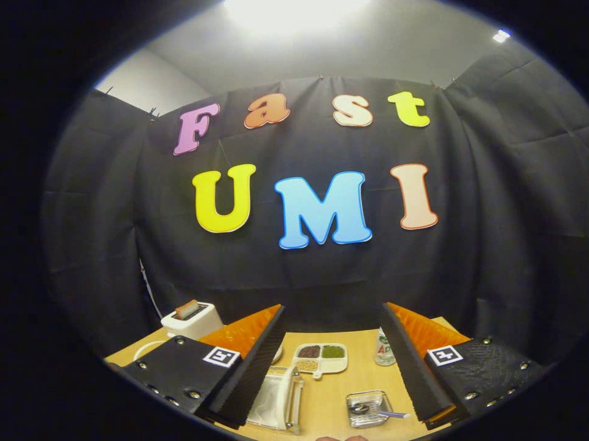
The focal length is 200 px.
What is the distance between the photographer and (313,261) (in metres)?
0.723

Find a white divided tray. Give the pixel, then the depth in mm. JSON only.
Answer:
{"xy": [320, 357], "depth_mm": 449}

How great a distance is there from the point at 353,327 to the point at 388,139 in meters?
0.904

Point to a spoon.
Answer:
[392,414]

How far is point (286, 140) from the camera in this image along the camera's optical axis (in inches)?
30.46

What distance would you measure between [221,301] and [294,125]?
913 millimetres

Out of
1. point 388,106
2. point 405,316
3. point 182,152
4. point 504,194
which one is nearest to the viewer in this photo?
point 405,316

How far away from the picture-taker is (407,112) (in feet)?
2.290

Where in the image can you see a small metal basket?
[367,409]

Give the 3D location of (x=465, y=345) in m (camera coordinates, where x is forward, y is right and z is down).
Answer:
(0.047, 0.073, 0.066)

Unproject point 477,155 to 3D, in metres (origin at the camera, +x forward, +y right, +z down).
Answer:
(0.565, 0.774, -0.357)

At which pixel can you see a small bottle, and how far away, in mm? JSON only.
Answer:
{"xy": [385, 351], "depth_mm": 343}

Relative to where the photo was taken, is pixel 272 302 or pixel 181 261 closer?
pixel 272 302

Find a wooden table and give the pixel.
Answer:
(332, 391)

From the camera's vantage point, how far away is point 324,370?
385 millimetres

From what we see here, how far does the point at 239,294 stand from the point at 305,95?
1061mm

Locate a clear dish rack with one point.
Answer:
(292, 397)

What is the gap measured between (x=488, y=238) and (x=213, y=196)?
117.1 centimetres

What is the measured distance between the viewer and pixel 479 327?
463mm

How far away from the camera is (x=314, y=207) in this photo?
73.4 centimetres

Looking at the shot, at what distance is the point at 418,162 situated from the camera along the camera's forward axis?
0.675 m

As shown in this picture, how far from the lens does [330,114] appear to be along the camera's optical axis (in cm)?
75.3
